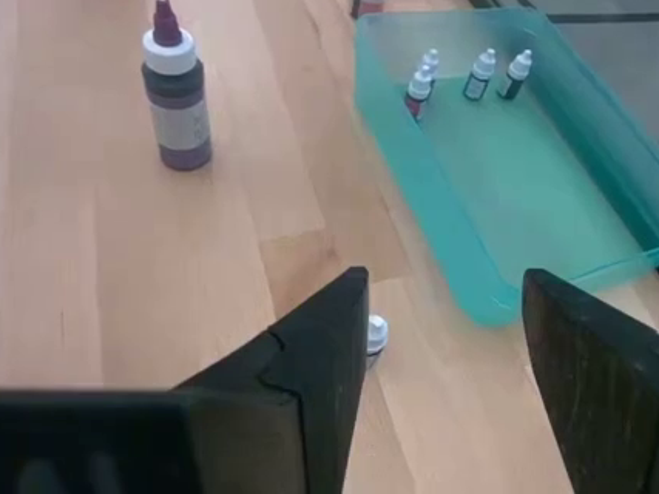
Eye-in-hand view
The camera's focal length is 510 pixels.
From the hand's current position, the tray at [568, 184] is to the right.
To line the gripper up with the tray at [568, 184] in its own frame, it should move 13.4 cm to the right and 7.0 cm down.
